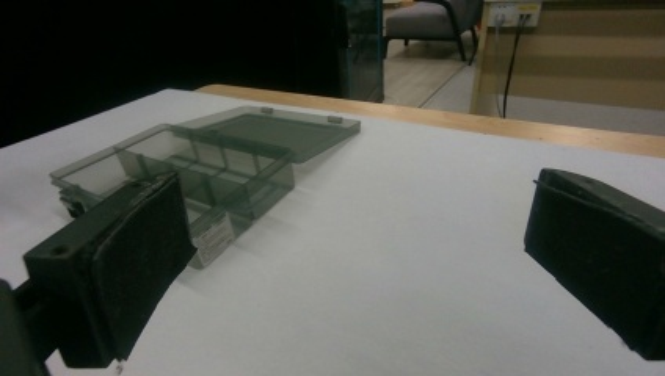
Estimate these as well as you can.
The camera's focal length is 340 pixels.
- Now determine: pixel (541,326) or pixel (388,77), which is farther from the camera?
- pixel (388,77)
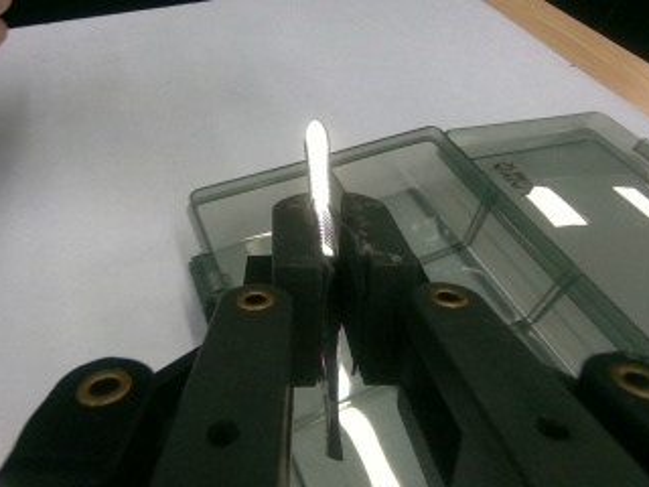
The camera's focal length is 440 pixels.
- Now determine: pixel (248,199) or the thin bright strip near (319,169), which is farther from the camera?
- pixel (248,199)
